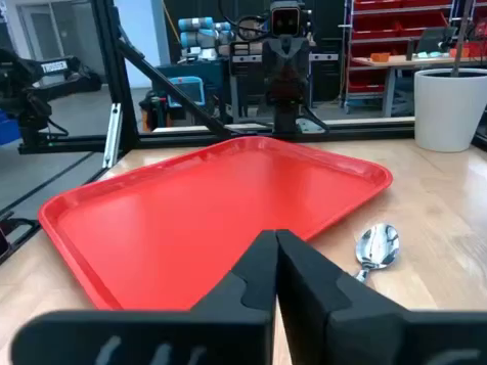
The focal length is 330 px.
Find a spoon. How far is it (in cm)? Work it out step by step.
Pixel: (377, 248)
Edge pixels: (363, 235), (385, 267)
Size in the image = √((385 − 363)² + (267 − 235)²) = 39 px
Actual size ≈ 4.0 cm
Depth = focal length × actual size ÷ size in the image = 330 × 4.0 ÷ 39 = 33.8 cm
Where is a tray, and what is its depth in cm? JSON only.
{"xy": [153, 229], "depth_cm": 42.7}
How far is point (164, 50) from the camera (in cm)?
459.1
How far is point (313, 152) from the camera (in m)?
0.60
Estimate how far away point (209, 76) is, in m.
2.70
